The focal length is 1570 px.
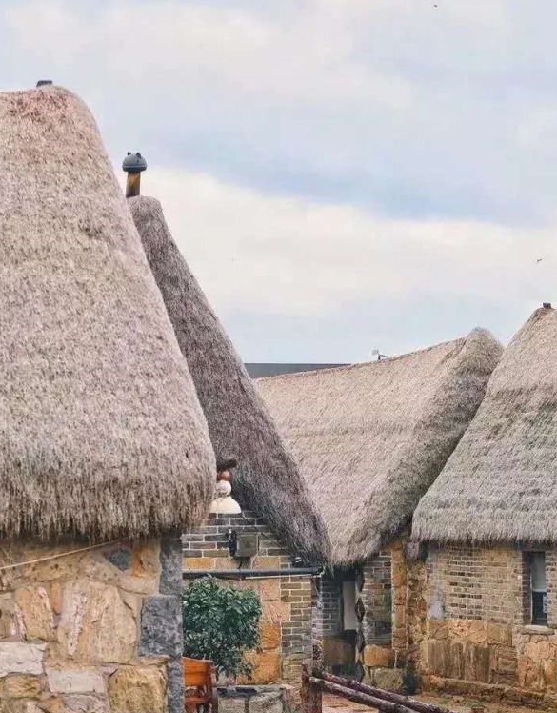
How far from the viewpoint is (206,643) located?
17464 millimetres

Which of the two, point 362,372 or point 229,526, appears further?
point 362,372

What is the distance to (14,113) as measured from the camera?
38.4 feet

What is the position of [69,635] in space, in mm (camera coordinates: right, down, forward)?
(-1289, 1721, 9693)

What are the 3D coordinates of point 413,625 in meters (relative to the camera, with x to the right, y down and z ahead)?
(2.10, 4.19, 24.47)

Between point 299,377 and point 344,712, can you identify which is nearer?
point 344,712

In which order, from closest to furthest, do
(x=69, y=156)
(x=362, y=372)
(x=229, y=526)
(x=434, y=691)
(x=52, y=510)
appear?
(x=52, y=510) < (x=69, y=156) < (x=229, y=526) < (x=434, y=691) < (x=362, y=372)

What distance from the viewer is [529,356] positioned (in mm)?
24902

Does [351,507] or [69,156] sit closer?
[69,156]

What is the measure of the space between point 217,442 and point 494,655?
21.0ft

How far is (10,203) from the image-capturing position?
1095cm

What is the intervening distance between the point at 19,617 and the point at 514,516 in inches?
535

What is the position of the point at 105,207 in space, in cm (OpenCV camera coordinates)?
(-124, -107, 1123)

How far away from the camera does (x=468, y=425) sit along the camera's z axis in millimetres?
25436

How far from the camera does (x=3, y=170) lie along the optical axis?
1119cm

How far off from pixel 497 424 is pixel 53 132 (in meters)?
13.9

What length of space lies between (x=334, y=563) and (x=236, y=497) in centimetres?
623

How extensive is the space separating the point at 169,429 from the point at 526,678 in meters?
13.3

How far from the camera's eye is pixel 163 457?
387 inches

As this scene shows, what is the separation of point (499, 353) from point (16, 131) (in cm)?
1630

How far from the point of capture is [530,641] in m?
22.0

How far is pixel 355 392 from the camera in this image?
28993 millimetres

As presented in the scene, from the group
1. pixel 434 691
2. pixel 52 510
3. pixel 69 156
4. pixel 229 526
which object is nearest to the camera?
pixel 52 510
